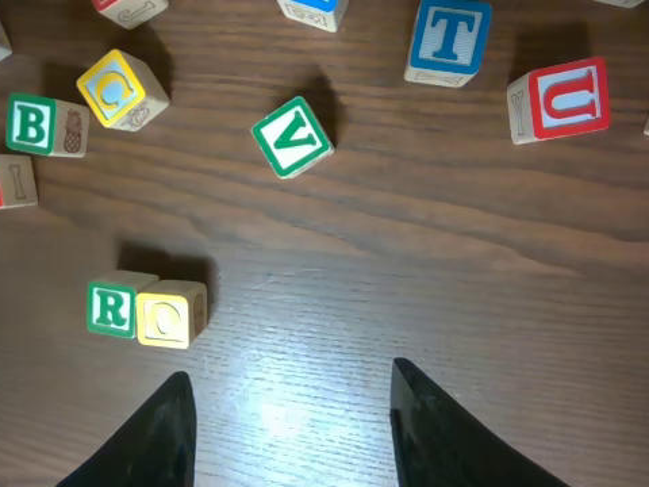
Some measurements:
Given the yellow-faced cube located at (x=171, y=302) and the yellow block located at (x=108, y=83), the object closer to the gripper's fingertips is the yellow-faced cube.
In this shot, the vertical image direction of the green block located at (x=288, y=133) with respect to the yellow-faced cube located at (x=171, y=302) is up.
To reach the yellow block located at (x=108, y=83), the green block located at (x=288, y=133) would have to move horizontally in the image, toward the left.
